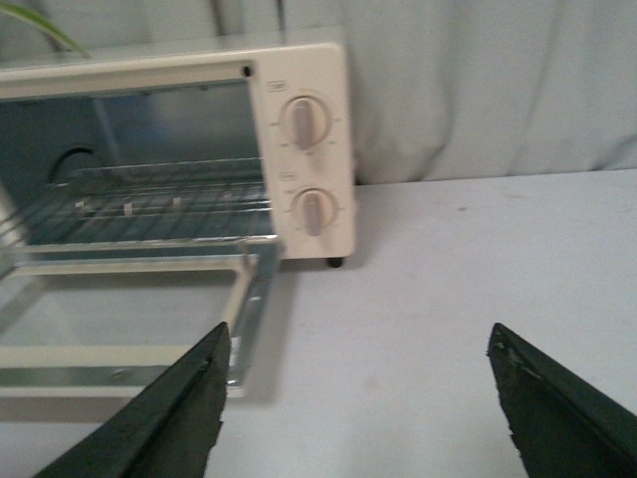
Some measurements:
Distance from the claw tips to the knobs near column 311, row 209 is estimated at 226 mm.
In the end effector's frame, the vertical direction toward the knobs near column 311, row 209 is down.
